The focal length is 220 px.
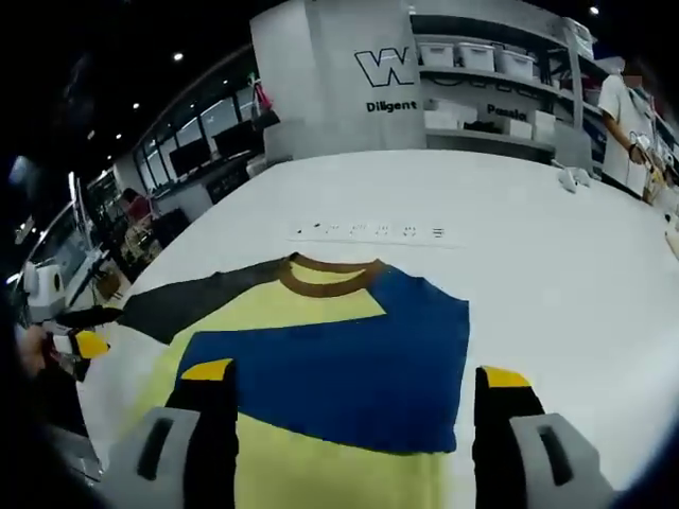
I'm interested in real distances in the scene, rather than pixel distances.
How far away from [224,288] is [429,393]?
11.78 inches

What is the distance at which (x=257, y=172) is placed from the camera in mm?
1944

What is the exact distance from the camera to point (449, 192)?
42.2cm

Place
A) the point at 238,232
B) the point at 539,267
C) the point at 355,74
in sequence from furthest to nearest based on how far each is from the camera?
the point at 355,74 > the point at 238,232 > the point at 539,267

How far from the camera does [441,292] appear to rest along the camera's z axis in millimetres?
228

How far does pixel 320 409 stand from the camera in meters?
0.15

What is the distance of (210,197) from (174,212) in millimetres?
599

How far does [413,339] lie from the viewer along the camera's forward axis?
0.631 ft

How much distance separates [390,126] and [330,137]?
1558 millimetres

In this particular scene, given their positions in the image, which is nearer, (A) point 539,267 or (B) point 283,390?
(B) point 283,390

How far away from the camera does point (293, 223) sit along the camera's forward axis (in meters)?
0.42

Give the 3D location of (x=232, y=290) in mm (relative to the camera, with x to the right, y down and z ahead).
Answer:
(-172, 35, 290)

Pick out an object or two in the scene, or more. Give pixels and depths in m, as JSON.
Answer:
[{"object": "blue sleeve", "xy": [361, 361], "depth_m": 0.185}, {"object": "collar", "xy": [329, 274], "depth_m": 0.283}]

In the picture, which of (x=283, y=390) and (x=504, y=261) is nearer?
(x=283, y=390)

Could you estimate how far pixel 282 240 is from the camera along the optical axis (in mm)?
378

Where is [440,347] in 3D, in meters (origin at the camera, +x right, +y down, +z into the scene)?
(0.079, 0.072, 0.179)

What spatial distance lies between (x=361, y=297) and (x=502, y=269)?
183 millimetres

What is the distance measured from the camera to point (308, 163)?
2.687ft
